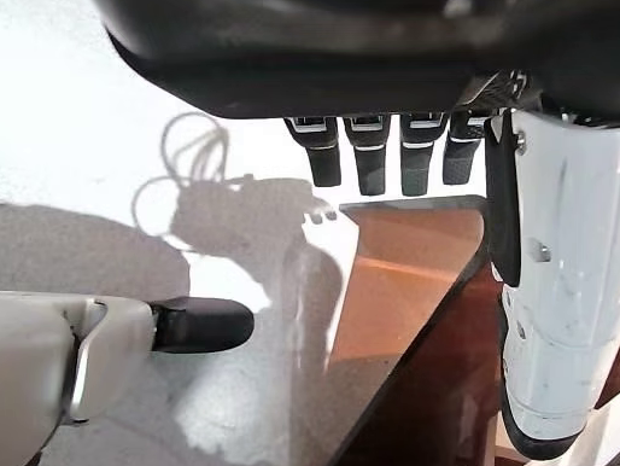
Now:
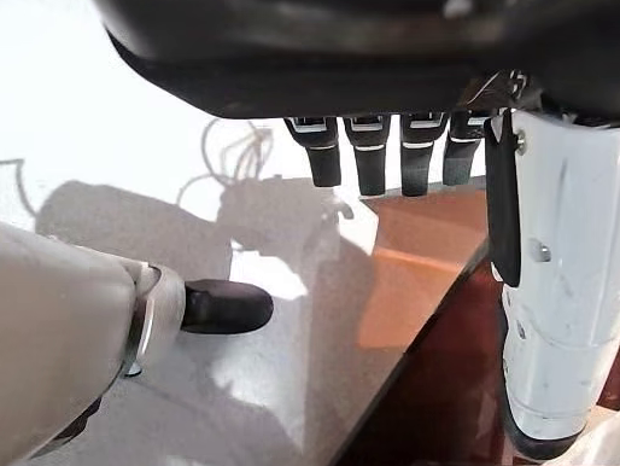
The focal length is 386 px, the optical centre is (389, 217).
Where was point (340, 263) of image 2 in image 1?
[321, 274]
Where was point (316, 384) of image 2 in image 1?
[299, 398]
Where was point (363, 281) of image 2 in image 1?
[345, 292]
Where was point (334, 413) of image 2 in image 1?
[320, 427]
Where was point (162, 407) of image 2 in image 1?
[139, 431]
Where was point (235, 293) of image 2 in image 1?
[215, 310]
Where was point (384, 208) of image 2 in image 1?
[363, 216]
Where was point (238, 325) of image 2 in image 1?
[218, 342]
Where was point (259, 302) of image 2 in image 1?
[240, 318]
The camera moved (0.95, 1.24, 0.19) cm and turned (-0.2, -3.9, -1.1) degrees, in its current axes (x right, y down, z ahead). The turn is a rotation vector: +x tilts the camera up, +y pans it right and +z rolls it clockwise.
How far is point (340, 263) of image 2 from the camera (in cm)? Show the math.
Same point in image 1: (321, 274)
Lens distortion: small
With the camera's turn undone = (321, 274) rotated by (0.2, 3.9, 1.1) degrees = (347, 271)
Shift in y = 271 − 263 = 8 px, too small to triangulate
Estimated depth ≈ 54.6 cm
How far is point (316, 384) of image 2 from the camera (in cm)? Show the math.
Same point in image 1: (299, 398)
Lens distortion: small
With the camera's turn undone = (299, 398) rotated by (0.2, 3.9, 1.1) degrees = (323, 392)
Shift in y = 392 − 384 = 8 px, too small to triangulate
Estimated depth ≈ 50.6 cm
